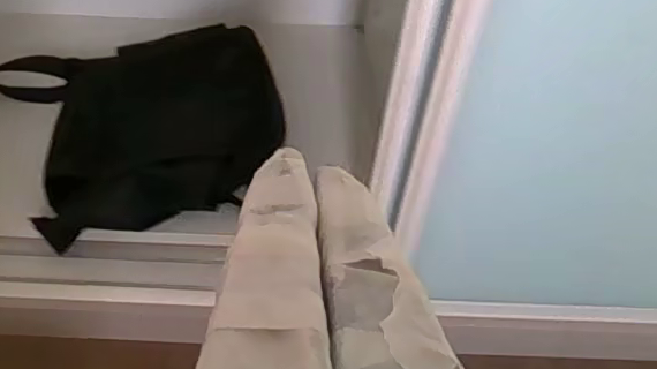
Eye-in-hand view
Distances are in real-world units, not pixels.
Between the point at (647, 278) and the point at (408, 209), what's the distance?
A straight line from the point at (647, 278) to the point at (408, 209) would be 0.292 m long.
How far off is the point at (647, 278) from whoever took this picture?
From where the picture was taken, the point at (647, 278) is about 0.830 m away.
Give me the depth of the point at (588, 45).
The point at (588, 45) lies at roughly 0.606 m from the camera.
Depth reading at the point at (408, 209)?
The point at (408, 209) sits 0.725 m from the camera.
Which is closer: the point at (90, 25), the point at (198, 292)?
Between the point at (90, 25) and the point at (198, 292), the one closer to the camera is the point at (198, 292).
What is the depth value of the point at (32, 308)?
Judging by eye, the point at (32, 308) is 0.793 m from the camera.
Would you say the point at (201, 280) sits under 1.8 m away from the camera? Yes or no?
Yes.
